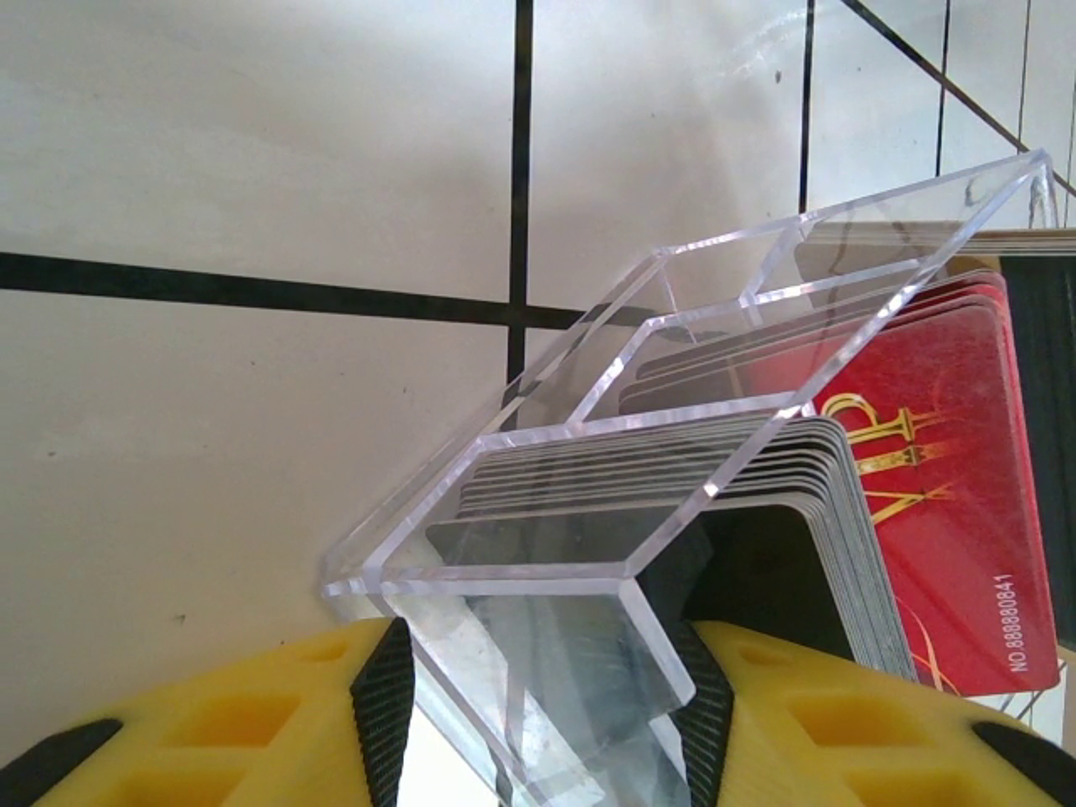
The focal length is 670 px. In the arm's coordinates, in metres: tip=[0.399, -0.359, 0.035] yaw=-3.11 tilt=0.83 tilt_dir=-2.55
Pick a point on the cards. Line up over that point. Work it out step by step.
Cards: pixel (942, 469)
Where the gripper would land: (544, 649)
Gap right in the picture ≈ 0.052 m
Gap up in the picture ≈ 0.023 m
Picture right, in the arm's axes = (cos(yaw), sin(yaw)) = (cos(-3.11), sin(-3.11)) = (-1.000, -0.032)
Picture up, in the arm's axes = (-sin(yaw), cos(yaw)) = (0.032, -1.000)
Move = gap right × picture right + gap up × picture up = 0.052 × (-1.000, -0.032) + 0.023 × (0.032, -1.000) = (-0.051, -0.025) m
Goal = tip + move = (0.399, -0.359) + (-0.051, -0.025) = (0.348, -0.384) m
Length of the move = √((-0.051)² + (-0.025)²) = 0.057 m
Already lined up (within 0.02 m)? 0.057 ≥ 0.02, so no
